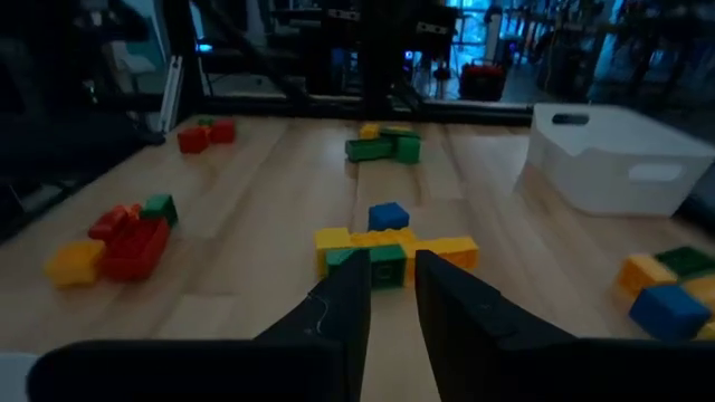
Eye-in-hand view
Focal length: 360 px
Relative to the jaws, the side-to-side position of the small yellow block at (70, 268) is 24.0 cm to the left.
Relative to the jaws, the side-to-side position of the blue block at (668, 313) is 20.6 cm to the right.
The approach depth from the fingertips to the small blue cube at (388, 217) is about 22.6 cm.
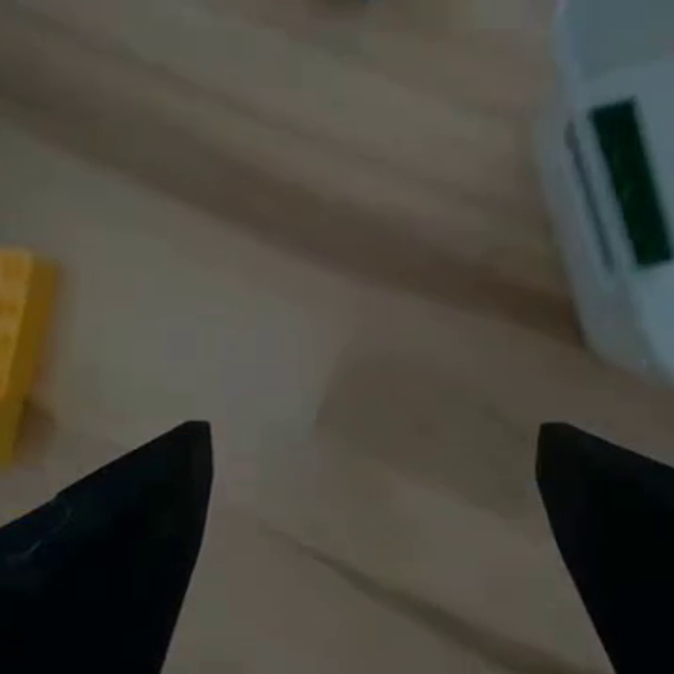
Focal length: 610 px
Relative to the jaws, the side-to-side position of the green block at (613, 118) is 9.8 cm to the right.
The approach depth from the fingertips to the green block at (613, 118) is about 14.5 cm.
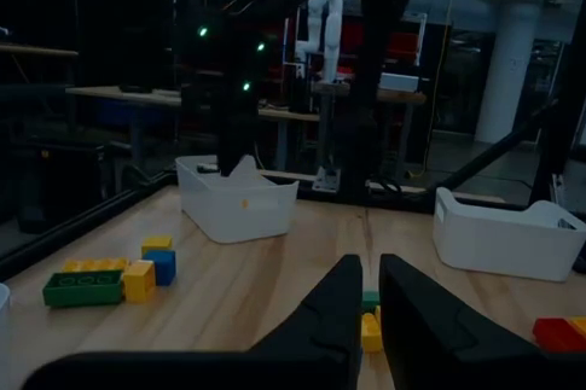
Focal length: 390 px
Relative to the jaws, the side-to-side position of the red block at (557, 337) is 20.3 cm to the right.
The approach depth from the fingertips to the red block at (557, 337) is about 21.8 cm.
